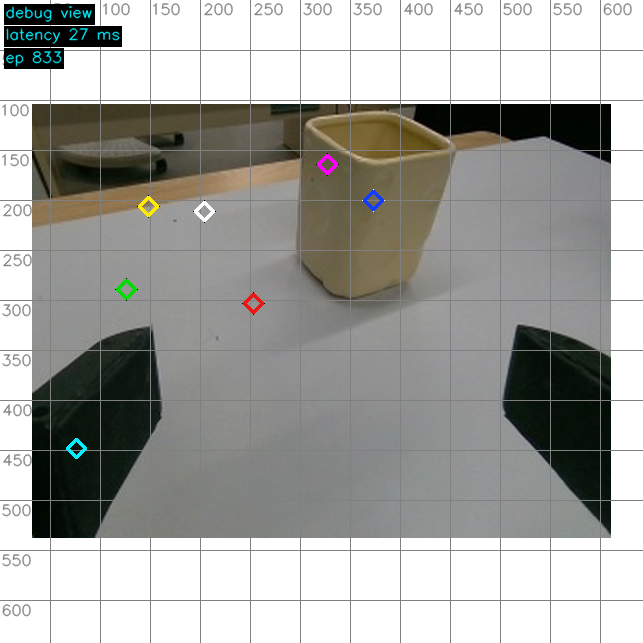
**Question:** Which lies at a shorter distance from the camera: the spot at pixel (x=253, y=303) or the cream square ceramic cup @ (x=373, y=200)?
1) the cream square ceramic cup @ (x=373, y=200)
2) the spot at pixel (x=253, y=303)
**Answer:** 1) the cream square ceramic cup @ (x=373, y=200)

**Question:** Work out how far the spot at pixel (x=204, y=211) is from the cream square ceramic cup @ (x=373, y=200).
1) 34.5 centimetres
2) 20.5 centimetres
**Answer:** 2) 20.5 centimetres

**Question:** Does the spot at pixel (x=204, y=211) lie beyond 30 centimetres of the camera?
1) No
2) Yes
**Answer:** 2) Yes

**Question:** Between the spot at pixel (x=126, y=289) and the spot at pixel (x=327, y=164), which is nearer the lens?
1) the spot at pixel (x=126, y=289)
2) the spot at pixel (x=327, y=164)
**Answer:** 2) the spot at pixel (x=327, y=164)

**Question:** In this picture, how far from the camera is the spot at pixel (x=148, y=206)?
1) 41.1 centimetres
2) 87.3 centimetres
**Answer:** 1) 41.1 centimetres

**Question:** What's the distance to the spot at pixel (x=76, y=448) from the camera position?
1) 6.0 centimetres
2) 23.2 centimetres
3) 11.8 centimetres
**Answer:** 1) 6.0 centimetres

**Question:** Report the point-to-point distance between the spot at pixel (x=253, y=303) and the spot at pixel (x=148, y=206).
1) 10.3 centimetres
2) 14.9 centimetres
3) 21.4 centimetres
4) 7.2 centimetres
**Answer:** 3) 21.4 centimetres

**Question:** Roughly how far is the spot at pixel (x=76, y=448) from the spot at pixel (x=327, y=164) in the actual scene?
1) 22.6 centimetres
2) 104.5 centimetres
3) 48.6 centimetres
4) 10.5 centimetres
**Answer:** 1) 22.6 centimetres

